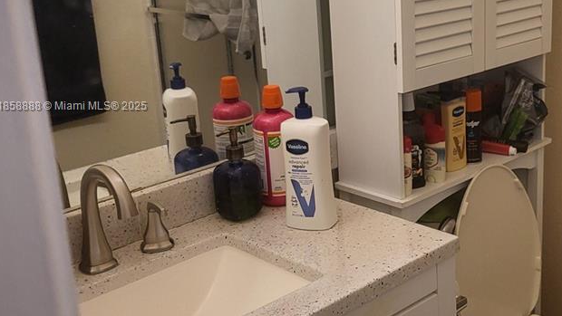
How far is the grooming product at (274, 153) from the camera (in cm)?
151.9
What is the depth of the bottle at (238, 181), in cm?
145.7
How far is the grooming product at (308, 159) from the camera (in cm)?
139.7
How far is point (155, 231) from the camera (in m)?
1.33
